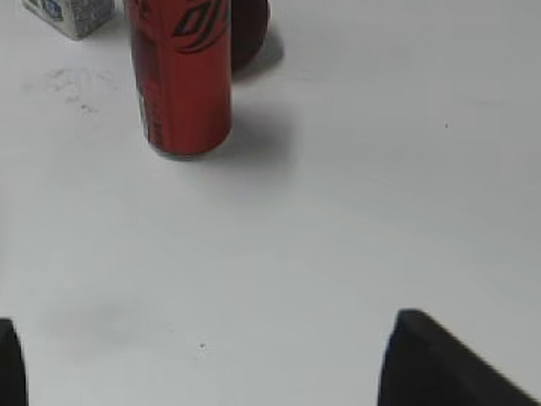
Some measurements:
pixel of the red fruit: (244,0)
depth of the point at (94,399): 34.2cm.
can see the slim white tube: 0.
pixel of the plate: No plate visible.
